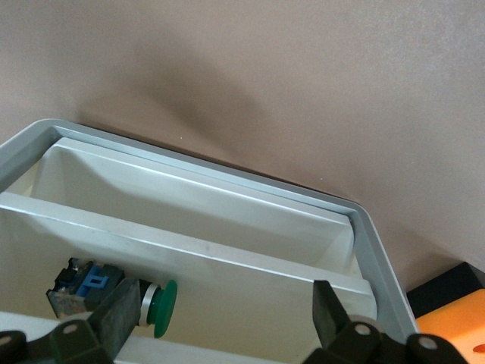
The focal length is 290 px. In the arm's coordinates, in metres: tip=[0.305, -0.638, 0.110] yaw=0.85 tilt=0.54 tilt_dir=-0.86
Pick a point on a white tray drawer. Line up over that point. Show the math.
White tray drawer: at (228, 258)
Where the gripper would land: (232, 250)
Error right in the picture ≈ -0.002 m
Error up in the picture ≈ -0.003 m
Picture right, in the arm's axes = (cos(yaw), sin(yaw)) = (cos(0.85), sin(0.85)) = (0.660, 0.751)
Picture up, in the arm's axes = (-sin(yaw), cos(yaw)) = (-0.751, 0.660)
Move = error right × picture right + error up × picture up = -0.002 × (0.660, 0.751) + (-0.003) × (-0.751, 0.660) = (0.001, -0.003) m
Goal = tip + move = (0.305, -0.638) + (0.001, -0.003) = (0.306, -0.641) m
Length of the move = √(0.001² + (-0.003)²) = 0.003 m
Lined up before the move (within 0.02 m)? 0.003 < 0.02, so yes
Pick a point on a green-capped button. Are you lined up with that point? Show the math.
Green-capped button: at (161, 306)
Where the gripper would land: (232, 250)
Error right in the picture ≈ -0.047 m
Error up in the picture ≈ -0.033 m
Picture right, in the arm's axes = (cos(yaw), sin(yaw)) = (cos(0.85), sin(0.85)) = (0.660, 0.751)
Picture up, in the arm's axes = (-sin(yaw), cos(yaw)) = (-0.751, 0.660)
Move = error right × picture right + error up × picture up = -0.047 × (0.660, 0.751) + (-0.033) × (-0.751, 0.660) = (-0.006, -0.057) m
Goal = tip + move = (0.305, -0.638) + (-0.006, -0.057) = (0.299, -0.695) m
Length of the move = √((-0.006)² + (-0.057)²) = 0.057 m
Lined up (within 0.02 m)? 0.057 ≥ 0.02, so no
